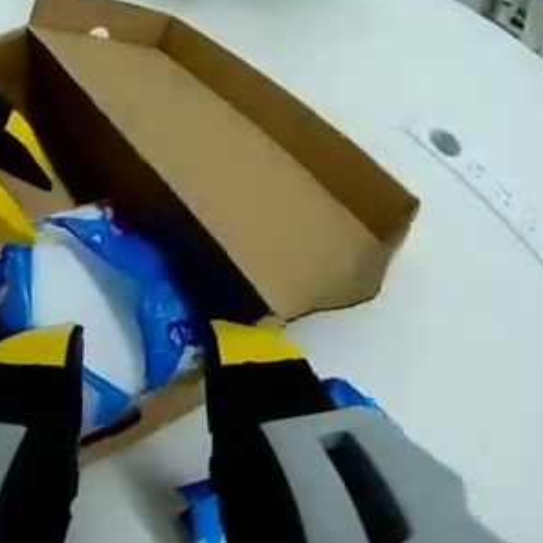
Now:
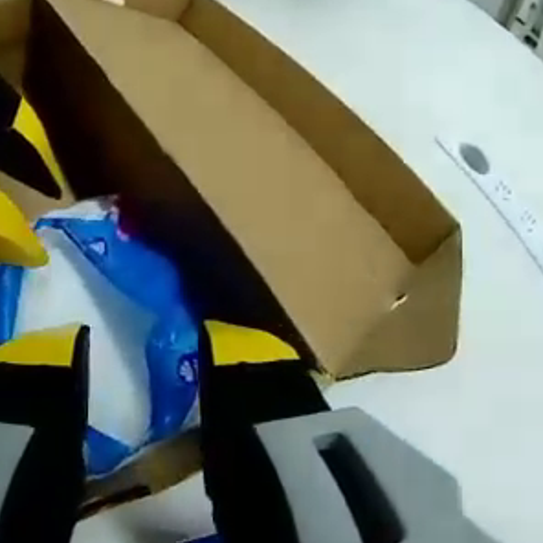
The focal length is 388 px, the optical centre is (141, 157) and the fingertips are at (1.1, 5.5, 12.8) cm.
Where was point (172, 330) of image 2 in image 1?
[159, 301]
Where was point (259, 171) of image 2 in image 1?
[227, 170]
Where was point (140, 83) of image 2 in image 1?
[123, 104]
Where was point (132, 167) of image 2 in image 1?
[121, 175]
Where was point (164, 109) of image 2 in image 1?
[146, 125]
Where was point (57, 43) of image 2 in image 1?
[50, 74]
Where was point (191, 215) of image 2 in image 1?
[168, 207]
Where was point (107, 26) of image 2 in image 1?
[93, 57]
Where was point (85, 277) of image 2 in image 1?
[86, 262]
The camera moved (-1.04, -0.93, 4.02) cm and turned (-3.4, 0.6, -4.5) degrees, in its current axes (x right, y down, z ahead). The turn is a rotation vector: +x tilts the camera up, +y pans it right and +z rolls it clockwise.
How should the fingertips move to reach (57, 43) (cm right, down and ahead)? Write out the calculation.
In image 1: (50, 74)
Lens distortion: small
Without the rotation = (50, 74) rotated by (3.4, -0.6, 4.5) degrees = (52, 42)
Shift in x = 52 - 57 = -5 px, too small to triangulate
Estimated depth ≈ 23.4 cm
Right of the camera ≈ -5.3 cm
Down from the camera ≈ -7.2 cm
From the fingertips = (right, down, depth) - fingertips = (-5.3, -7.2, 23.4) - (1.1, 5.5, 12.8) = (-6.4, -12.7, 10.6) cm
Would closing now pinch that exact spot? no
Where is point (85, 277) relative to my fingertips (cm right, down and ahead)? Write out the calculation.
In image 1: (86, 262)
Lens distortion: small
Without the rotation = (86, 262) rotated by (3.4, -0.6, 4.5) degrees = (76, 233)
Shift in y = 233 - 277 = -44 px
Pixels from centre = 233 - 157 = 76 px
Depth = (focal length × move down - pixels from centre × move ahead) / shift = (388 × (-0.93) - 76 × 4.02) / (-44) = (-360.84 - 305.52) / (-44) = -666.36 / (-44) = 15.1 cm
Right of the camera ≈ -2.3 cm
Down from the camera ≈ 4.9 cm
From the fingertips = (right, down, depth) - fingertips = (-2.3, 4.9, 15.1) - (1.1, 5.5, 12.8) = (-3.4, -0.6, 2.3) cm
Would closing now pinch that exact spot? no
